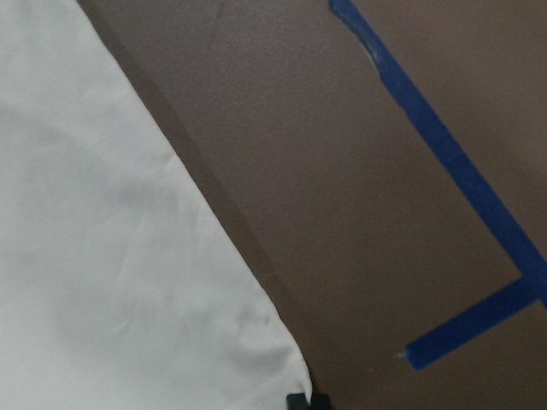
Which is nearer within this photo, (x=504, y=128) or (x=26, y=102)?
(x=504, y=128)

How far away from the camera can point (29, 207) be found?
19.1 cm

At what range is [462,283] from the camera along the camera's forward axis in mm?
155

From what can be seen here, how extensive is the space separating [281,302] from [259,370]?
0.095 ft

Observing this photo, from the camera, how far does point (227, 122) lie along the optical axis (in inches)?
7.11

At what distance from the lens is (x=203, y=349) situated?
0.168m

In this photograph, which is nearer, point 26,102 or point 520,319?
point 520,319

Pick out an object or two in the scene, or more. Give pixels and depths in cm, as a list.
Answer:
- shirt (102, 255): 18.1 cm

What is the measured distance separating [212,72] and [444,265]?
0.435ft

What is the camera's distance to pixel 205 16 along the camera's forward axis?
0.189 meters

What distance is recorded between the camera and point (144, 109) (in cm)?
18.6

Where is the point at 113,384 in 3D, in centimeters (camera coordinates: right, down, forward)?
(-7.1, 7.9, 17.3)

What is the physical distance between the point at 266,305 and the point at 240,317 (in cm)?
1.2

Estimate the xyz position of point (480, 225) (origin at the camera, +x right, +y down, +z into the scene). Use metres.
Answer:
(0.082, 0.009, 0.157)

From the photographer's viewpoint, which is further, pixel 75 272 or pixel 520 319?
pixel 75 272

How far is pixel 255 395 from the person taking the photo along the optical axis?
16.3 centimetres

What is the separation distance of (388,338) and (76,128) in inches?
6.74

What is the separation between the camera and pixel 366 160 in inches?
6.60
